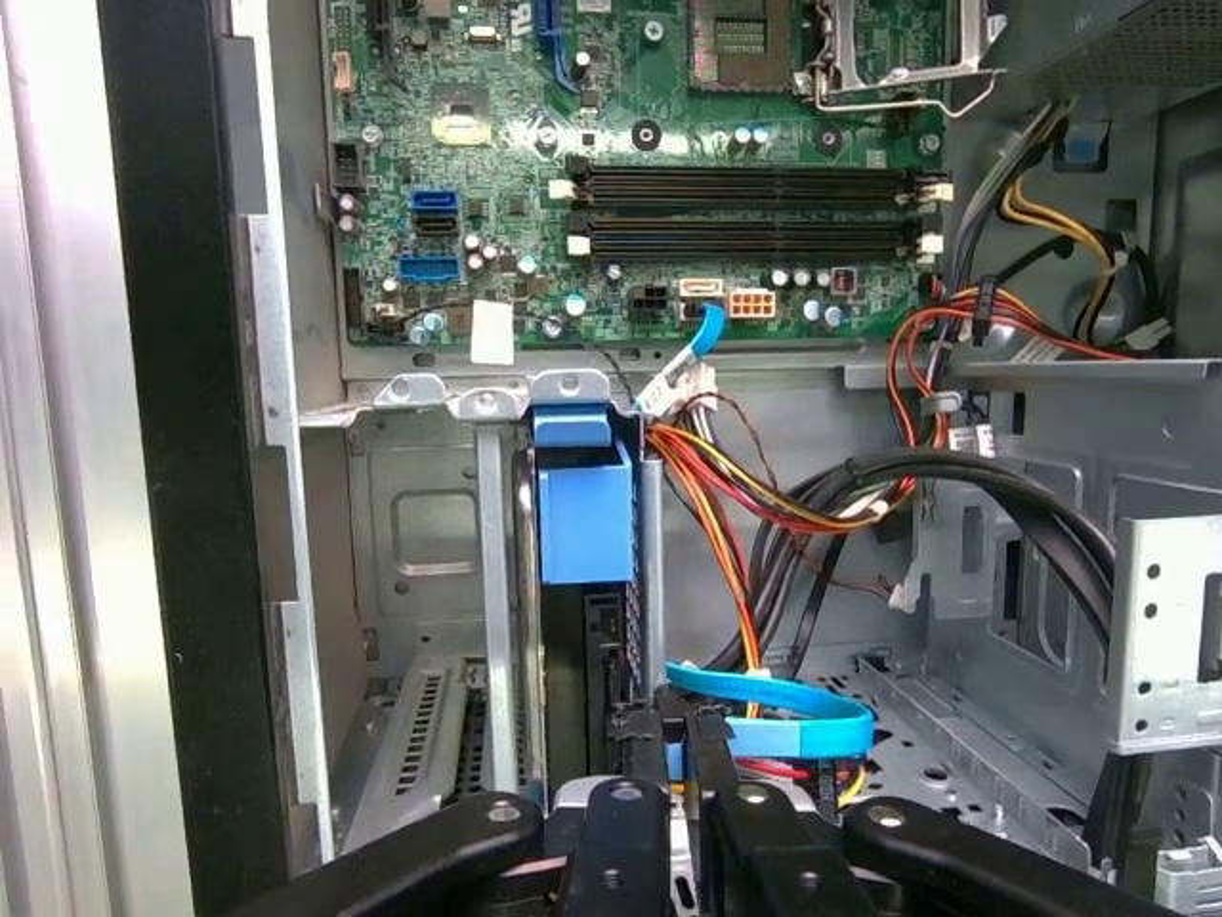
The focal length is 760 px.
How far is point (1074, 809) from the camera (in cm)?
23.8
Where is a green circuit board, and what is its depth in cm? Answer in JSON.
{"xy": [451, 100], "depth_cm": 29.4}
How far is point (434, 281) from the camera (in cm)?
29.7
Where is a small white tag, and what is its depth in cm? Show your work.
Pixel: (489, 316)
Endpoints: (491, 300), (491, 363)
Span in pixels = 363 - 300 = 63 px
Actual span ≈ 2.2 cm
Distance = focal length × actual span / span in pixels = 760 × 2.2 / 63 = 26.5 cm
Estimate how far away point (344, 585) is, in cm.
29.9
